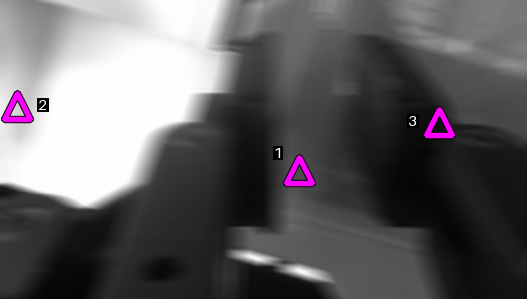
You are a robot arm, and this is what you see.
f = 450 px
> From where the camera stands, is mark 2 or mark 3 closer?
Mark 3
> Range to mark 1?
Approximately 0.11 meters
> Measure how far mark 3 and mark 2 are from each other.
Approximately 1.63 meters
